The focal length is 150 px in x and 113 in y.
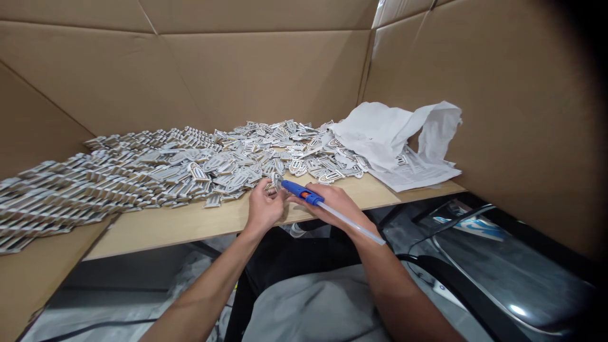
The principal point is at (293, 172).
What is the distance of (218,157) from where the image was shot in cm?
42.6

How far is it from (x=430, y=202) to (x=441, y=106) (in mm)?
1089

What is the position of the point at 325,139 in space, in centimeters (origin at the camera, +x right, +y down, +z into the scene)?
(11.2, -15.0, 52.2)

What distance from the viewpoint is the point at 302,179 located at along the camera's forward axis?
1.439 ft

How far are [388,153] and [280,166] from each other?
0.301 m

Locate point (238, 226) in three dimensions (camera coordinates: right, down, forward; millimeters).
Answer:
(-112, 151, 314)

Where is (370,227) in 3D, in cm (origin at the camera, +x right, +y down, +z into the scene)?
(13.0, 12.3, 25.0)

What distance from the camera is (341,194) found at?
0.262m

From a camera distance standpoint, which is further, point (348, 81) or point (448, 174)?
point (348, 81)

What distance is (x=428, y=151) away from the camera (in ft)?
1.373

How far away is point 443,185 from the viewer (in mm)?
378

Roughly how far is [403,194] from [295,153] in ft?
1.115

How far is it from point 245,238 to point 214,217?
12.6 cm

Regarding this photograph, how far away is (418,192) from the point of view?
368 millimetres

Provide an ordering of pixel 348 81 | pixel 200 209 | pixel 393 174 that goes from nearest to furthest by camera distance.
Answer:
1. pixel 200 209
2. pixel 393 174
3. pixel 348 81

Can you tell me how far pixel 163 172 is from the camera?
34.9cm

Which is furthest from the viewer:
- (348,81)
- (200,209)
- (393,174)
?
(348,81)

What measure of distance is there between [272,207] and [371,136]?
34.6 cm

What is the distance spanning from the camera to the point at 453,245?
3.153ft

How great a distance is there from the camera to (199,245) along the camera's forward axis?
2.037ft

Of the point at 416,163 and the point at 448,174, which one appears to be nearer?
the point at 448,174

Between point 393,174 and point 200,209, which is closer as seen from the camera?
point 200,209

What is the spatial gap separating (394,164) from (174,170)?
1.881ft
